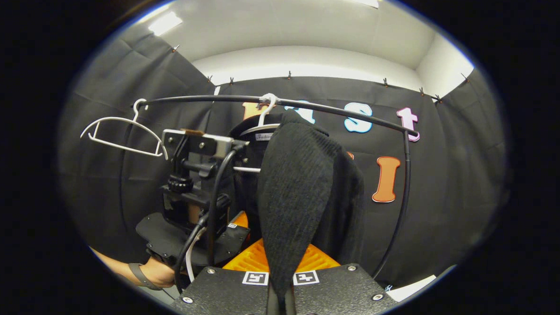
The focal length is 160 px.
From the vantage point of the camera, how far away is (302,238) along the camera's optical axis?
0.283 ft

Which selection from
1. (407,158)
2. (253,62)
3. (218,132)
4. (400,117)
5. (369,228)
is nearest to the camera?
(407,158)

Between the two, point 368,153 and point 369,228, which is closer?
point 369,228

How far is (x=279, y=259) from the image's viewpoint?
0.254ft

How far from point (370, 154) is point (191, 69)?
1517 millimetres

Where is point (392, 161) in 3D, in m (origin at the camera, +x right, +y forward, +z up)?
(0.713, 0.769, -0.024)

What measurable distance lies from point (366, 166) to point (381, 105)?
0.55 m

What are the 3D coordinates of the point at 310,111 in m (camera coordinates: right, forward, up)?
(0.218, 1.014, 0.366)

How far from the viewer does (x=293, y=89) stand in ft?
3.58

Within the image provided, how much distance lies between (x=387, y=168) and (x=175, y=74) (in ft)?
5.29

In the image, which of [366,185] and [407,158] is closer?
[407,158]

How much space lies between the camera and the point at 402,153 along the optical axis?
0.76 metres

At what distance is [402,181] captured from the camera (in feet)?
2.34

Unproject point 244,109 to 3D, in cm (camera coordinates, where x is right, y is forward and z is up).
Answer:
(-29.1, 115.6, 45.0)

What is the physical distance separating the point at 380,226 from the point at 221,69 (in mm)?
2597

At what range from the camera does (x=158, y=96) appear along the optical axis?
66.4cm

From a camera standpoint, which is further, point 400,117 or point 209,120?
point 209,120

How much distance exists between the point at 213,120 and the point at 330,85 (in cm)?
98.9

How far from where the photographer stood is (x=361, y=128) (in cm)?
88.5

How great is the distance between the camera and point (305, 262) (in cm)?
7.9

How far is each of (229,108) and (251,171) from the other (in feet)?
3.47

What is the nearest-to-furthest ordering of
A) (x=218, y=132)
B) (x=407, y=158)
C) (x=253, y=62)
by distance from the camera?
(x=407, y=158)
(x=218, y=132)
(x=253, y=62)

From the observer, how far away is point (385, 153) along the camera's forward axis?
79.8 cm
